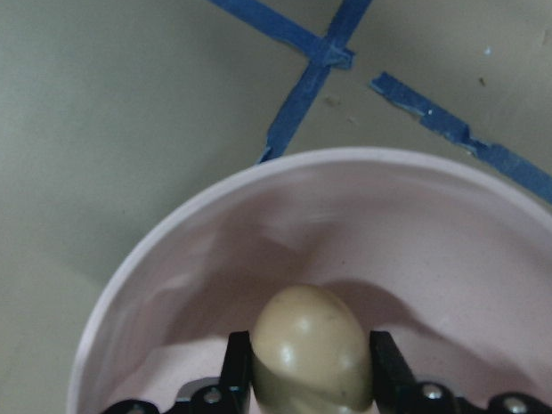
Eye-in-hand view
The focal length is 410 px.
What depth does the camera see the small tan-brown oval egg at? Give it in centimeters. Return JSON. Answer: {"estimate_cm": 12.9}
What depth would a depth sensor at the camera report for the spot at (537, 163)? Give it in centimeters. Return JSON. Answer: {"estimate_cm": 17.1}
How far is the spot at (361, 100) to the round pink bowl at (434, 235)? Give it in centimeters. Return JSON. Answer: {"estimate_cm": 6.1}
